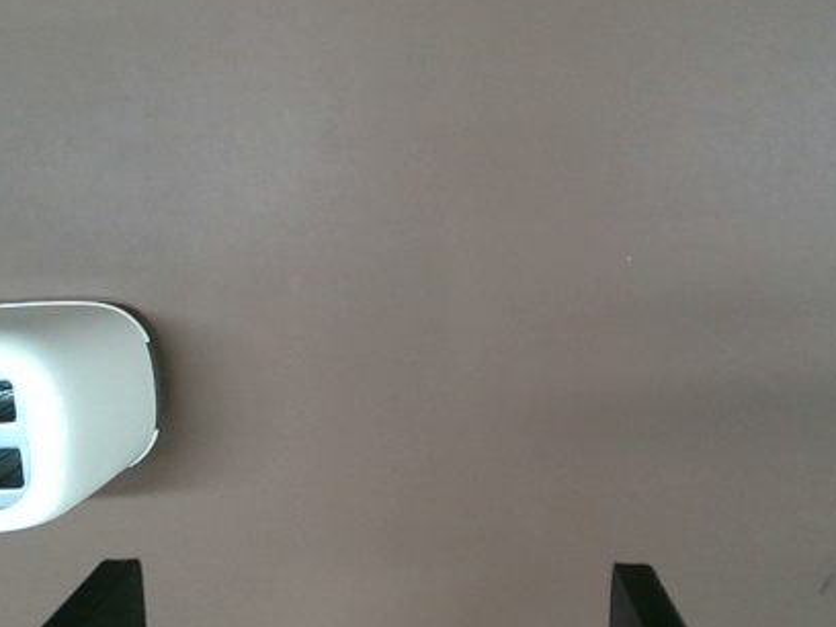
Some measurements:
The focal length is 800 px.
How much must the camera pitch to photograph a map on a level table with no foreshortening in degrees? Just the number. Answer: 6
